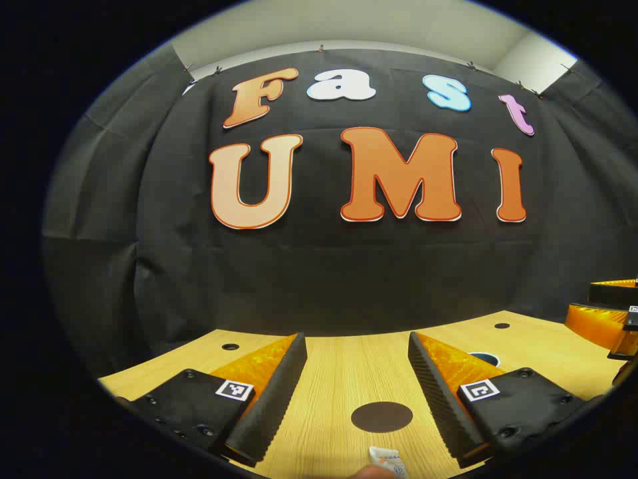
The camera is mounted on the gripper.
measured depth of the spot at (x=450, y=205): 449mm.
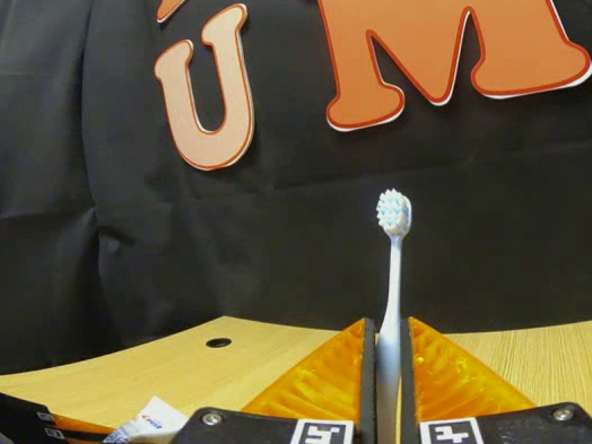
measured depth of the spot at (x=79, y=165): 811mm.
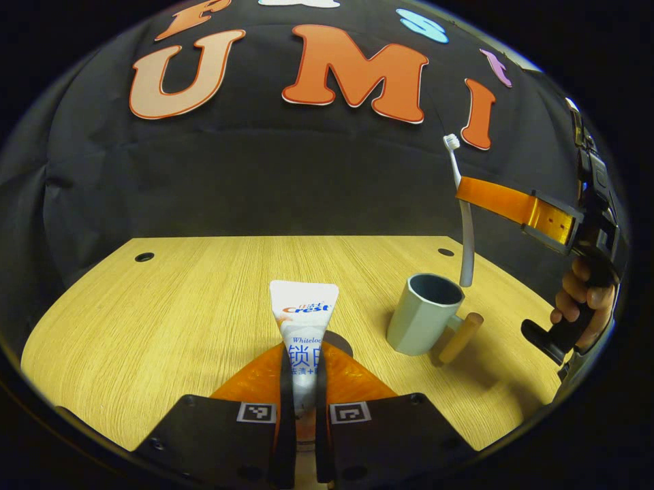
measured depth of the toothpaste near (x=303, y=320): 118mm.
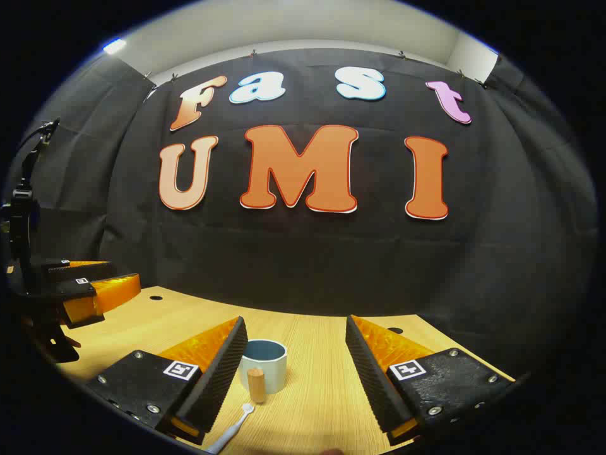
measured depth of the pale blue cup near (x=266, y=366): 197mm.
